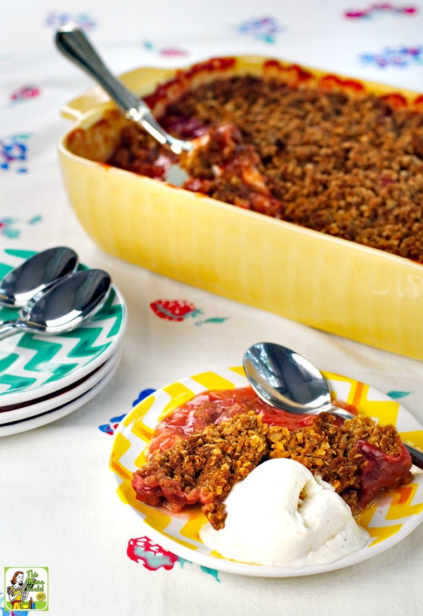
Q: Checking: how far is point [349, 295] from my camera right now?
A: 538 mm
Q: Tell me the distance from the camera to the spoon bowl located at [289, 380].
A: 514 mm
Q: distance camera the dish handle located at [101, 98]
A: 665 mm
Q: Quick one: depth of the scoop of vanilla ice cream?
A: 427 mm
